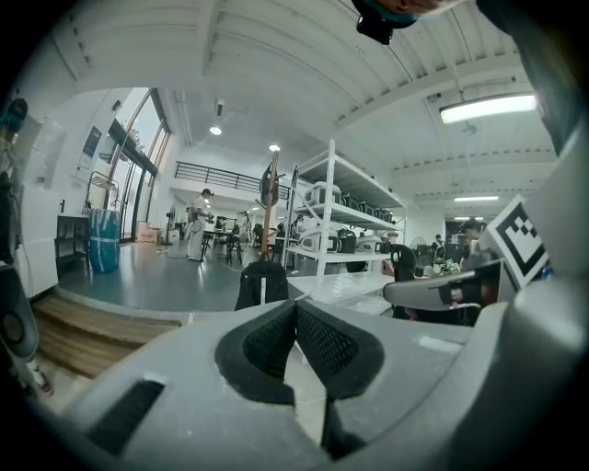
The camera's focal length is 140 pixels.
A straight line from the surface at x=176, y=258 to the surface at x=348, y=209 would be 369 centimeters long.
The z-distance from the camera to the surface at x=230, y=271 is 254 centimeters.
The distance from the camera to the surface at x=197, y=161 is 512 centimeters.
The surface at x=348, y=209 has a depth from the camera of 116 centimeters.
